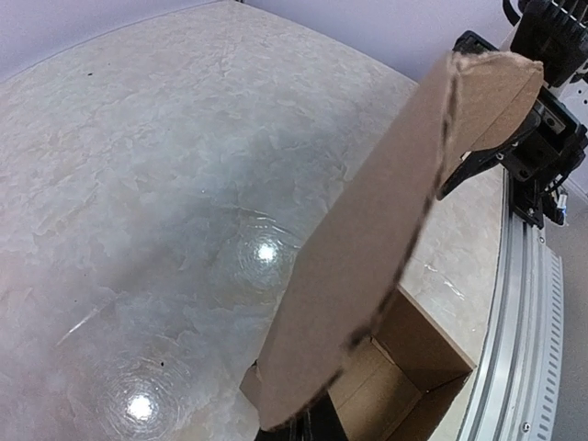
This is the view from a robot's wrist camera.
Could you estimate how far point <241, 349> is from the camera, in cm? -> 21.5
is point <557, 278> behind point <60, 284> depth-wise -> Yep
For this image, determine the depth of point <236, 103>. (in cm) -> 38.5
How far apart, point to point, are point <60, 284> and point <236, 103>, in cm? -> 28.9
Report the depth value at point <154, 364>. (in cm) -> 19.2
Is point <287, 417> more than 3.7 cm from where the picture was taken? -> Yep
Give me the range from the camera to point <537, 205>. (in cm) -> 41.1
